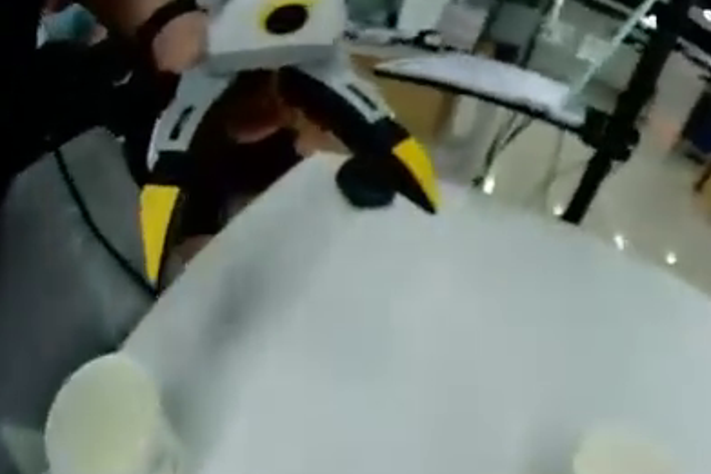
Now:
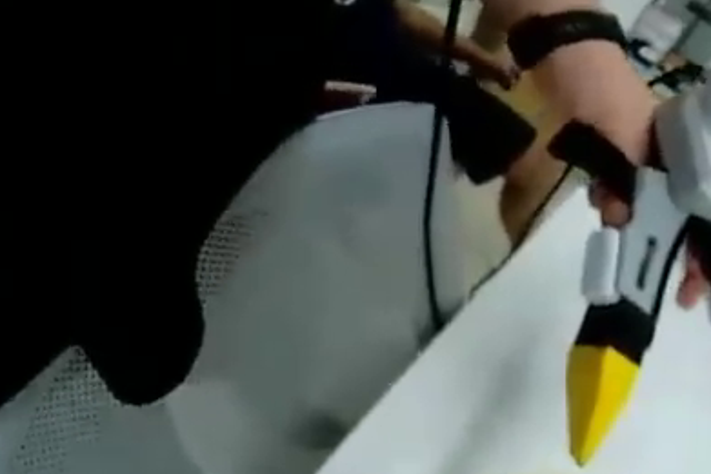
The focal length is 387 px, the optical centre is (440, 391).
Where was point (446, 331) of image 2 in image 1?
[168, 292]
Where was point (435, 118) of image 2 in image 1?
[101, 132]
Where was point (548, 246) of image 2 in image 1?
[266, 201]
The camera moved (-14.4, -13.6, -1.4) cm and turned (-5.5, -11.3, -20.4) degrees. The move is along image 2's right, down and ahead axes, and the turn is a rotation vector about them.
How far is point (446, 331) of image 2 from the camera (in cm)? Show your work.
Same point in image 1: (168, 292)
Lens distortion: too large to triangulate
Depth ≈ 30.6 cm
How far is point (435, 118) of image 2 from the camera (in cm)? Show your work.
Same point in image 1: (101, 132)
Lens distortion: too large to triangulate
Depth ≈ 19.2 cm
